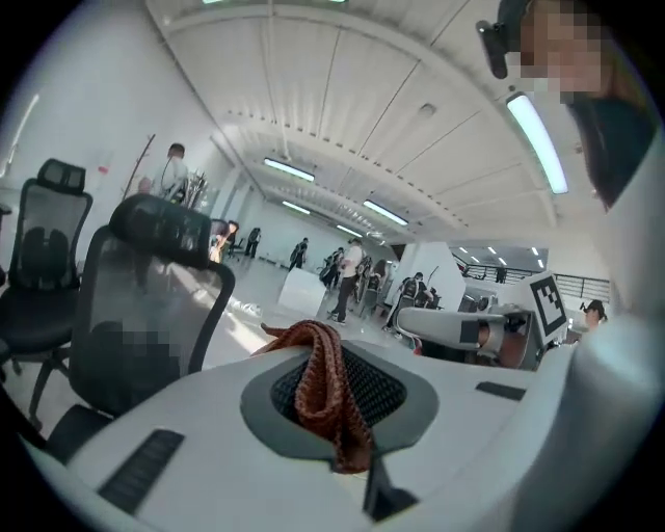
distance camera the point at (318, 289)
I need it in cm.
Somewhere near 301.7 cm.
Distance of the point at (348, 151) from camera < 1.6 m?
Nope.
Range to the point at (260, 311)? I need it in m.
The depth is 2.219 m.
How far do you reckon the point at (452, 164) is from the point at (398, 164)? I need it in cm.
They're about 85.6 cm apart.
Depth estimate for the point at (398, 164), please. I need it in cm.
About 222.8 cm.
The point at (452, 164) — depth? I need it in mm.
Its depth is about 1667 mm.
